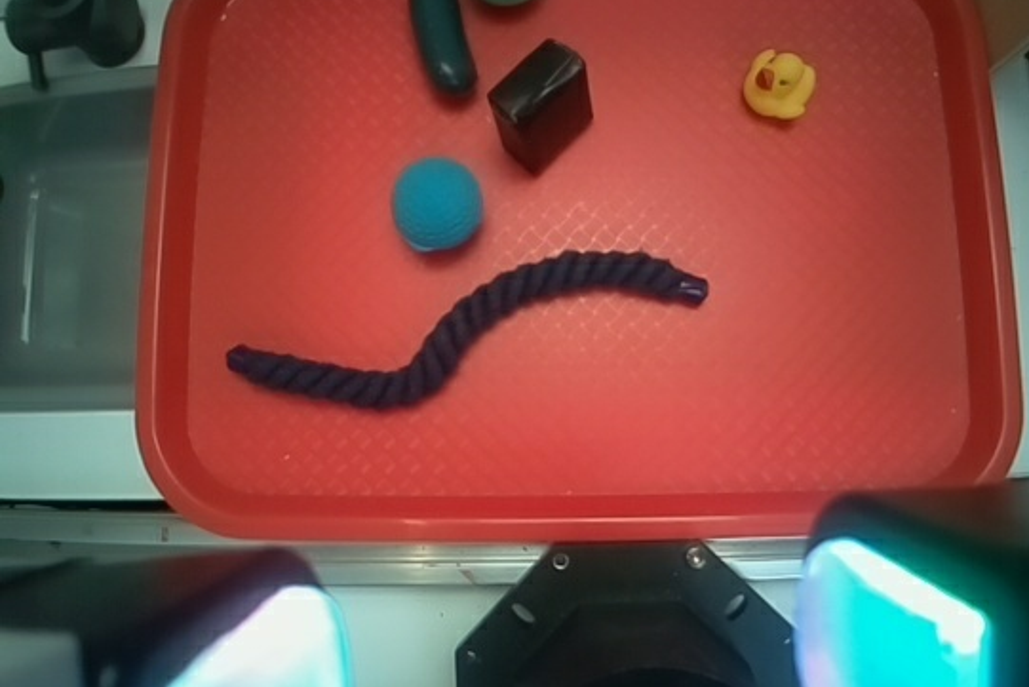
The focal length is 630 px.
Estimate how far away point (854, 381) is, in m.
0.296
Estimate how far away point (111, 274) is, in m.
0.295
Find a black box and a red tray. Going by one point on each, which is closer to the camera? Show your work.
Black box: pixel (543, 101), depth ≈ 26.2 cm
Red tray: pixel (856, 280), depth ≈ 30.0 cm
Compare the depths: 26.2 < 30.0
Closer to the camera: black box
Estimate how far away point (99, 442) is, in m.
0.289
